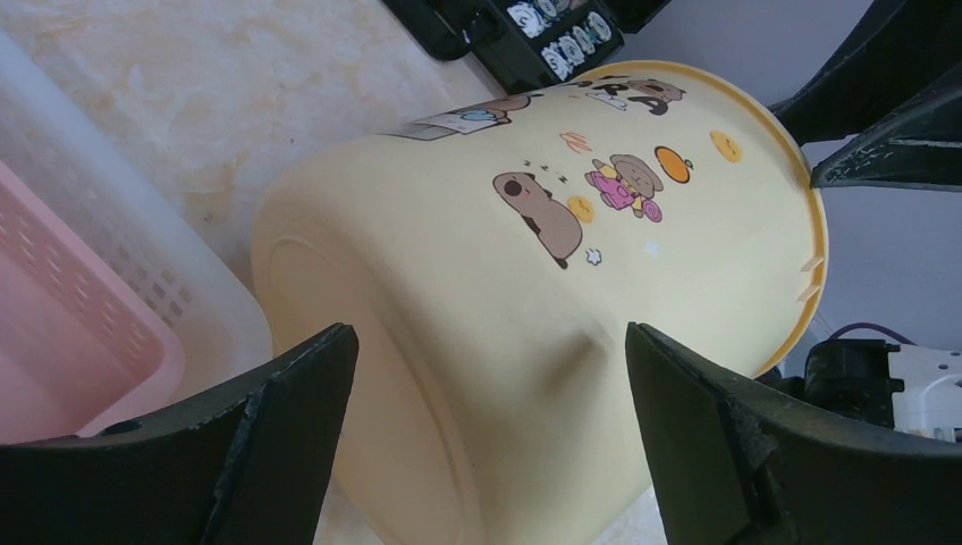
Distance from the jaw tips to the pink container near (91, 352) along the approach axis? Use millimeters.

45 mm

How far from the tips of my gripper is the basket near (68, 164)? Use millimeters.

172 mm

Which way, and how far, should the hand shift sideways to be centered on the pink container near (91, 352)? Use millimeters.

201 mm left

